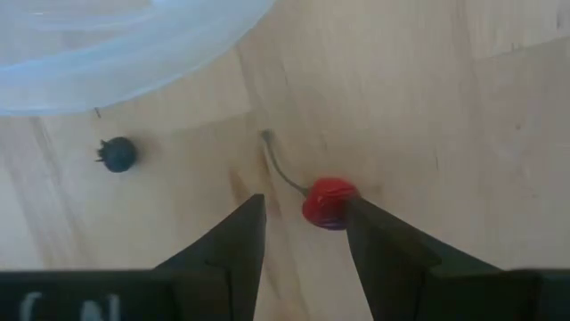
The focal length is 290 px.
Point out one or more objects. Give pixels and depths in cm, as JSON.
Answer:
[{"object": "dark berry", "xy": [119, 153], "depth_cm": 12.2}, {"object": "red cherry", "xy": [329, 201], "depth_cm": 11.6}]

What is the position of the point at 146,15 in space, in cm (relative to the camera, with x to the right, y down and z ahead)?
(-5.6, -5.9, 11.9)

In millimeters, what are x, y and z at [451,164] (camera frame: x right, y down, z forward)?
(76, 2, 128)

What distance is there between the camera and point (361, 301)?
0.141m

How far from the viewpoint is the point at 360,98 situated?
12.5 cm

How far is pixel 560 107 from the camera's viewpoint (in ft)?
0.395

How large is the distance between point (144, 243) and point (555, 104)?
19.4cm

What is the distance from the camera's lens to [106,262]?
14.3cm

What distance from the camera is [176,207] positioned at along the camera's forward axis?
13.8 cm

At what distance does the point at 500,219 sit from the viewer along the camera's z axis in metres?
0.130

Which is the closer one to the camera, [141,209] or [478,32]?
[478,32]

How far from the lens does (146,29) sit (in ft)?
0.393

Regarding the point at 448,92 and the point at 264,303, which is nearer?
the point at 448,92

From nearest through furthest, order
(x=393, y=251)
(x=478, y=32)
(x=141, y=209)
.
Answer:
(x=393, y=251) < (x=478, y=32) < (x=141, y=209)

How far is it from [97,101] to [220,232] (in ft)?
0.320

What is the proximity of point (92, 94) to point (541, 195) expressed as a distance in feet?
0.670

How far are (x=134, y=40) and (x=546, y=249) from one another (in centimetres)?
20.4

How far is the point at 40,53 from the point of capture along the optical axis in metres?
0.124
